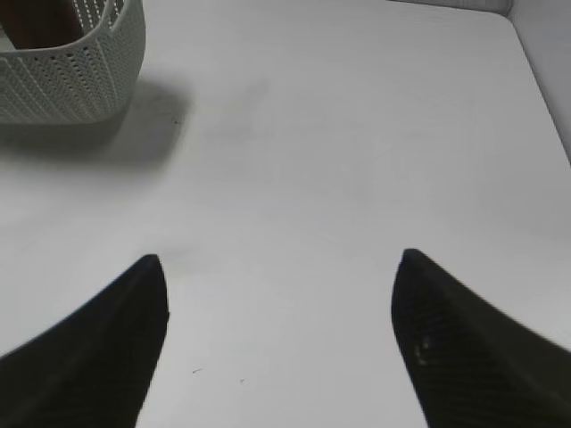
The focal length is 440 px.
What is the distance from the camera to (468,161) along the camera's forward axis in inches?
18.02

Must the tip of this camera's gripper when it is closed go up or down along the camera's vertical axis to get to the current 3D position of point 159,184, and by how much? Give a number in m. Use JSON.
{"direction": "up", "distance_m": 0.038}

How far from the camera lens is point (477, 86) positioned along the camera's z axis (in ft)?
1.79

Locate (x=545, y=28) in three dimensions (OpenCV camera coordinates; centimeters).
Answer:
(32.9, -21.6, 56.2)

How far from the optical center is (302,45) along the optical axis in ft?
1.91

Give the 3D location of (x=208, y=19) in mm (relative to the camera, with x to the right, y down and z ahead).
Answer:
(-109, -247, 608)

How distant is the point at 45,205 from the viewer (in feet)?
1.27

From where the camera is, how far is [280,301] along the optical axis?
341mm

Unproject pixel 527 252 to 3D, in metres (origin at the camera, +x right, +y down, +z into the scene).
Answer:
(0.211, 0.048, 0.388)

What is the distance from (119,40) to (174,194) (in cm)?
13.6

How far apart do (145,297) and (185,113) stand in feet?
1.32

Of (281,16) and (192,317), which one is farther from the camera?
(281,16)

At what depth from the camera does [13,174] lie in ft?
1.33

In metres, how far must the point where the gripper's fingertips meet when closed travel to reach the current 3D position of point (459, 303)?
0.05

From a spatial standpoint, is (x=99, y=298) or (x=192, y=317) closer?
(x=99, y=298)

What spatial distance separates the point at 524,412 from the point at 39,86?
365 millimetres

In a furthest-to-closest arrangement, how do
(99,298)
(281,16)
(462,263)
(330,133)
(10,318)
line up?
(281,16) → (330,133) → (462,263) → (10,318) → (99,298)

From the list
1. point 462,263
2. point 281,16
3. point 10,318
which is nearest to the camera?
point 10,318

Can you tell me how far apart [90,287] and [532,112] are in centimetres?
50.2

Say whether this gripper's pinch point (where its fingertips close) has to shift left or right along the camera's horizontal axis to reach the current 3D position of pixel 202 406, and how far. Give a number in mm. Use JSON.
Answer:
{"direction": "left", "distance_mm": 55}

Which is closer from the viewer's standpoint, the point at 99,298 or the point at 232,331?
the point at 99,298

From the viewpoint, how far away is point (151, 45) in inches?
22.00

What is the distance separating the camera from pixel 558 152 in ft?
1.56

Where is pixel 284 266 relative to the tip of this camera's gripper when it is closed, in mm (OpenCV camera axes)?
(-2, 31, 241)

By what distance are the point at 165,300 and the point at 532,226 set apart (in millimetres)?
388

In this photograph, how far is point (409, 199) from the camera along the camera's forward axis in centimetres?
41.9

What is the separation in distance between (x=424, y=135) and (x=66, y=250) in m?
0.37
